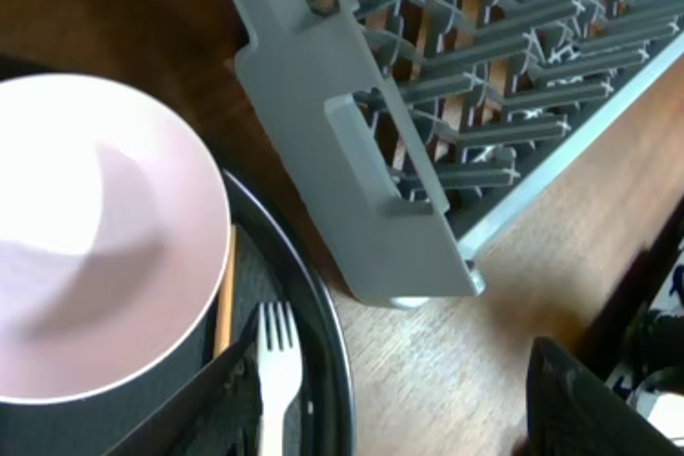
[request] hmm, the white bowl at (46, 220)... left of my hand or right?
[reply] left
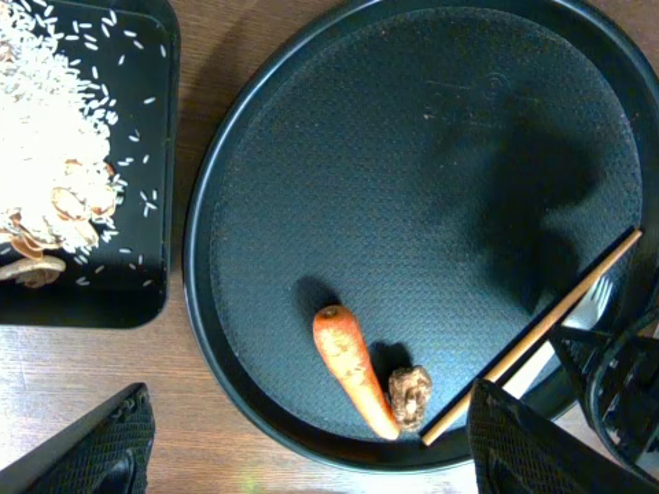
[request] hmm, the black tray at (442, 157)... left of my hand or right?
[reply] right
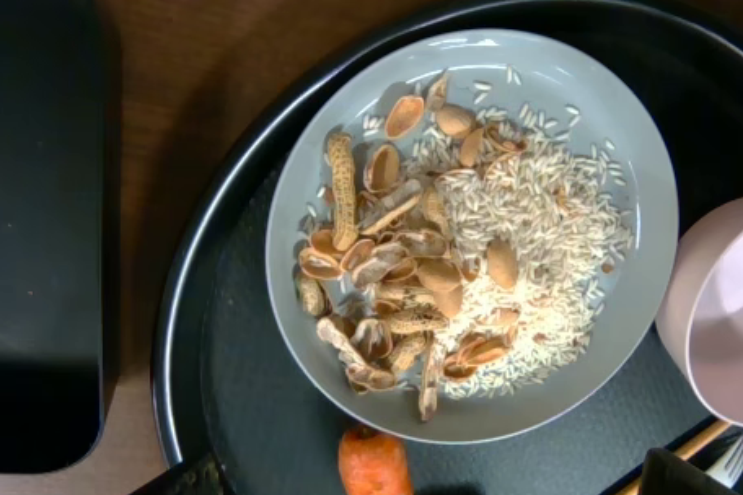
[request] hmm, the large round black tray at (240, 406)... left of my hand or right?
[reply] left
